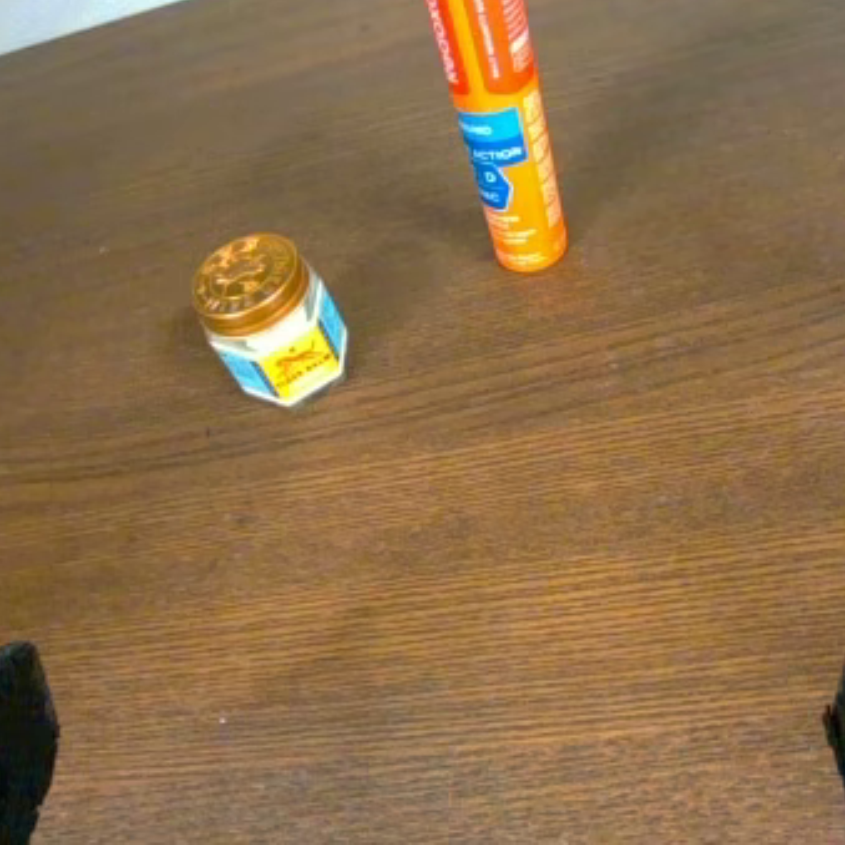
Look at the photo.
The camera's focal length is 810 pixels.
### Along the horizontal axis of the image, is the small jar located at [262, 300] left or right of the orange tube located at [484, 46]?
Left.

### For moving the small jar located at [262, 300] to the orange tube located at [484, 46], state the direction in the image: up or down.
Up.

